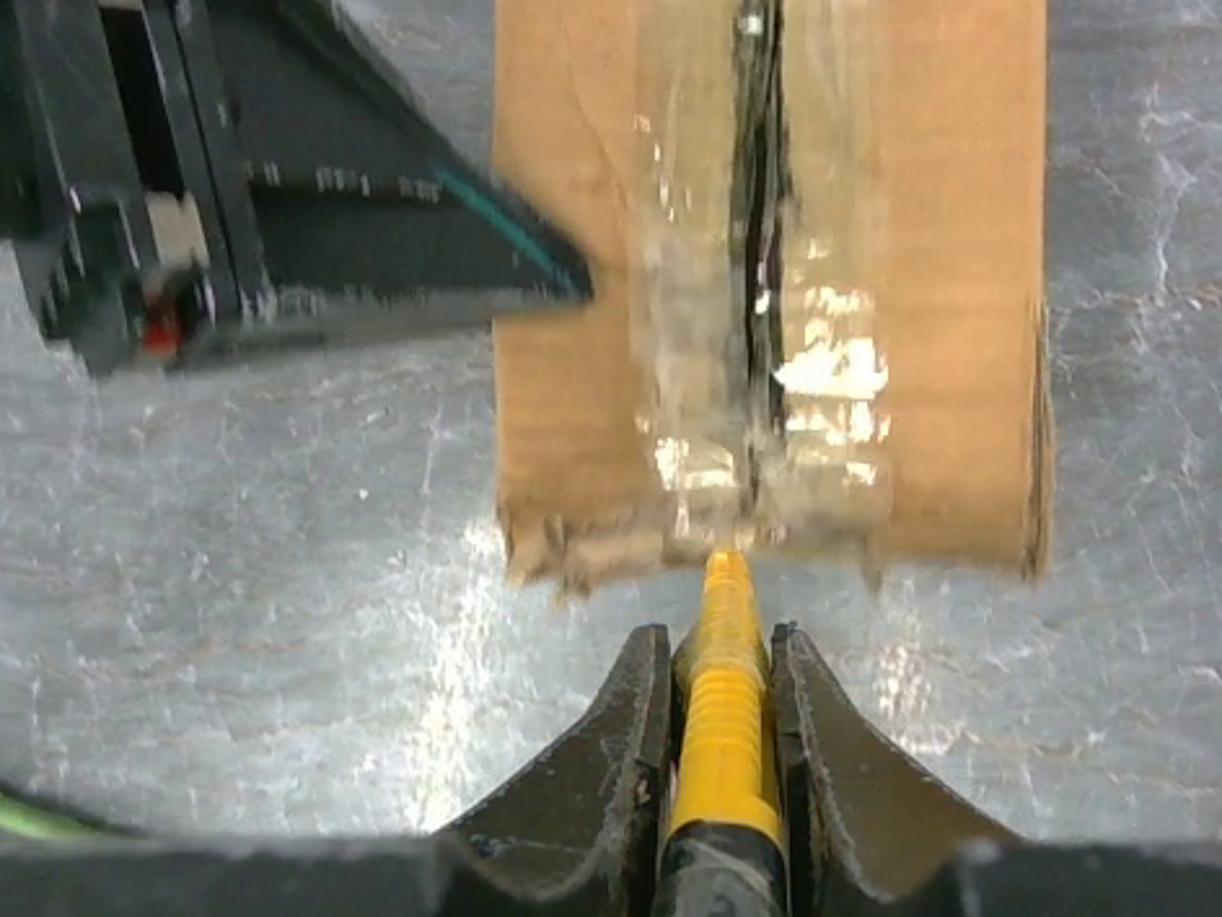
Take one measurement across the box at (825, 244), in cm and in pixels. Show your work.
True size ≈ 9.8 cm
Edges: (584, 248), (1043, 241)
Size in pixels = sqrt((1043 - 584)^2 + (248 - 241)^2) = 459 px
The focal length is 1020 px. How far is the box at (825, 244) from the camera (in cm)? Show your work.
Distance from the camera = focal length * true size / size in pixels = 1020 * 9.8 / 459 = 21.8 cm
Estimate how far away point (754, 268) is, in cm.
21.9
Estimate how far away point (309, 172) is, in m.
0.182
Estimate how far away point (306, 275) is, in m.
0.179
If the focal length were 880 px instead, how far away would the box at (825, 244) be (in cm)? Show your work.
Distance from the camera = focal length * true size / size in pixels = 880 * 9.8 / 459 = 18.8 cm
